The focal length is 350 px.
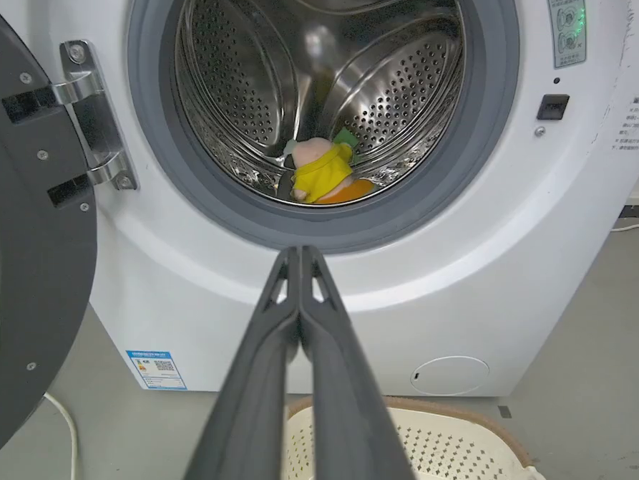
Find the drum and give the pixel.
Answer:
(235, 79)

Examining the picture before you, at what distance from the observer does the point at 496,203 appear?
0.369 metres

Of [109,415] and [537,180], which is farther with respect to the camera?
[109,415]

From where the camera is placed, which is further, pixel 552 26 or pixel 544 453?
pixel 544 453

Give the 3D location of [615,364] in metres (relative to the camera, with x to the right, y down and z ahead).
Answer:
(0.550, 0.231, 0.643)

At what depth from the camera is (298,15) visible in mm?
580

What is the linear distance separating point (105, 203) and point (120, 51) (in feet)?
0.512

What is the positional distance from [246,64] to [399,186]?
367mm

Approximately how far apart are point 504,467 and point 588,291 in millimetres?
555

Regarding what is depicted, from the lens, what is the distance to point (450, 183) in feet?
1.164

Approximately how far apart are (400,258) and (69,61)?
383 millimetres

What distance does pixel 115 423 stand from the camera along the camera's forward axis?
573 mm

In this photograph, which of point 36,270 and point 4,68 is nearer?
point 4,68

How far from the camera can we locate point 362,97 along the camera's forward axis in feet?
2.155

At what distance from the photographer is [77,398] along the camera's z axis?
607mm

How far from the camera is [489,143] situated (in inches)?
13.00

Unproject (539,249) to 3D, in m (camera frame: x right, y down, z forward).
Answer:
(0.236, 0.011, 0.379)

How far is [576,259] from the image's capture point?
386 millimetres
